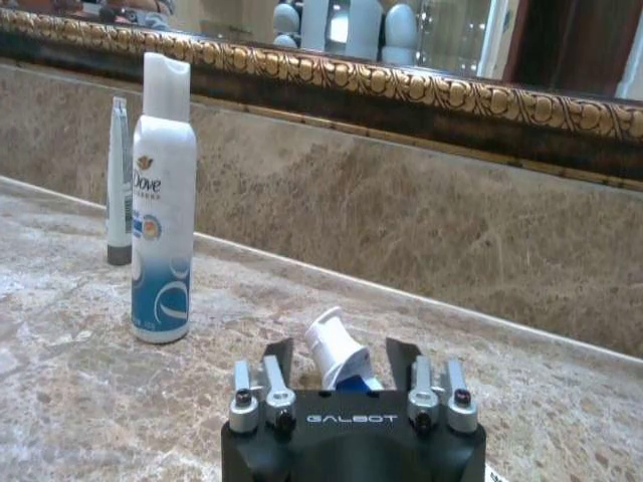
- Between the surface at (380, 106) and the surface at (326, 84), how far is it? Use a full sentence.
- Measured point to point, the surface at (326, 84) and the surface at (380, 106) are 60 mm apart.
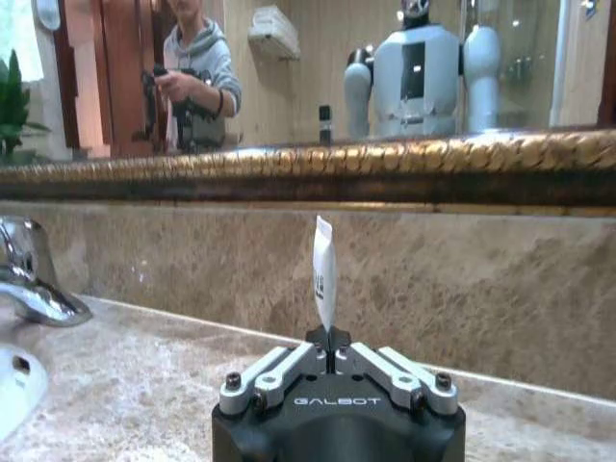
- Between the surface at (126, 414) and the surface at (440, 44), how far is it? Use a full sentence.
- Measured point to point, the surface at (440, 44) and the surface at (126, 414) are 1100 mm apart.
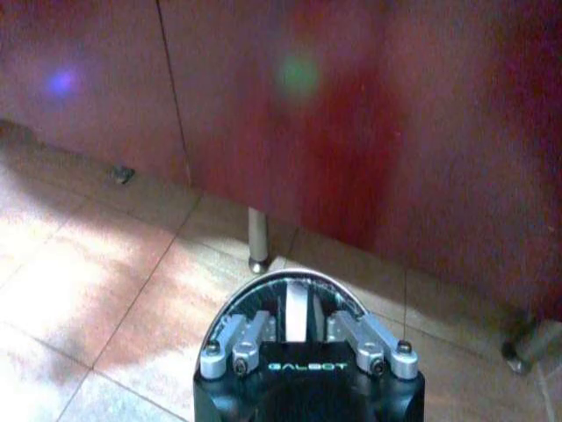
- Between the surface at (522, 368) and the surface at (138, 242), how far is it? Use a full sentence.
- Measured point to point, the surface at (138, 242) and the surface at (522, 368) are 918 mm apart.
